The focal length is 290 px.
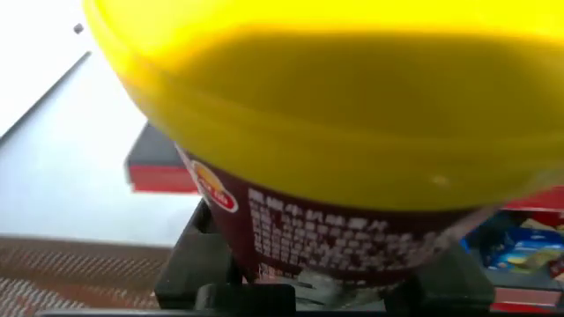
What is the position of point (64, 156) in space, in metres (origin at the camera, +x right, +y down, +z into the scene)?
(-1.147, -0.030, 1.489)

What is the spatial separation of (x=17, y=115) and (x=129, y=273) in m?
1.787

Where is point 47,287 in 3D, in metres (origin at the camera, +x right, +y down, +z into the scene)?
(-0.353, 0.188, 0.423)

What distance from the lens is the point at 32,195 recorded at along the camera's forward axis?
4.491ft

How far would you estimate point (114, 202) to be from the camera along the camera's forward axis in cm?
136.1

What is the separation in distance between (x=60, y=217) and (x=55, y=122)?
61.5cm

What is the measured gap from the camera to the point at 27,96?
1640mm

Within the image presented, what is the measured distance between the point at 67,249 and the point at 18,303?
0.361 ft

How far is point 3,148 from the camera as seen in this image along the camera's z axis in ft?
4.921

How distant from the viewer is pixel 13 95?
156.2 cm

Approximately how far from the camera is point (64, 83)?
1.787 meters

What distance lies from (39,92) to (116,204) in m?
0.991

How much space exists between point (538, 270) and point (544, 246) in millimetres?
94

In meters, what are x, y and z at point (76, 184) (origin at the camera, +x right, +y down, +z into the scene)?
(-1.025, 0.112, 1.407)

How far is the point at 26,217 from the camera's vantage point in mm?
1307

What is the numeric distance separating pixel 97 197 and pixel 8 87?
33.15 inches

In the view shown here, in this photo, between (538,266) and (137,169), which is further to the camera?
(538,266)

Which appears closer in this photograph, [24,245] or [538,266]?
[24,245]

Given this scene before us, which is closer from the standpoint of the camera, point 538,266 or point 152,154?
point 152,154

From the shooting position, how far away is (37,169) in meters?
1.444

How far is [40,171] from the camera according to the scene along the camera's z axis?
143.8cm
